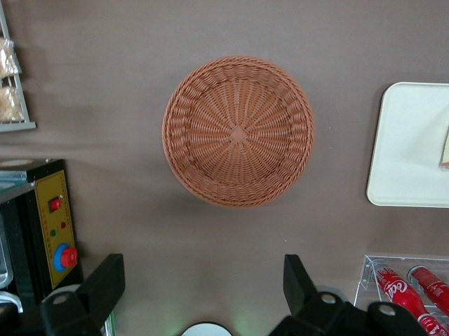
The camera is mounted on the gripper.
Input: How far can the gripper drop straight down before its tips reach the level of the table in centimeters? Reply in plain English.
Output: The drop is 43.6 cm.
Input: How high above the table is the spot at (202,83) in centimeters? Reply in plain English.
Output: It's 3.4 cm up.
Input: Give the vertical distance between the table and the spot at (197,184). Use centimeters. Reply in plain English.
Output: Its height is 4.4 cm.
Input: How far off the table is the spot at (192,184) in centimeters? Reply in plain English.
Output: It's 5.2 cm up.
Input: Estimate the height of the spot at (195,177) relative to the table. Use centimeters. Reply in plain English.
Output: It's 3.4 cm up.
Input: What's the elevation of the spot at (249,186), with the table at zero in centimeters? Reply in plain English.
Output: Its height is 2.4 cm.
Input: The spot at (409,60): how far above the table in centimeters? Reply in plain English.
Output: It's 0.0 cm up.
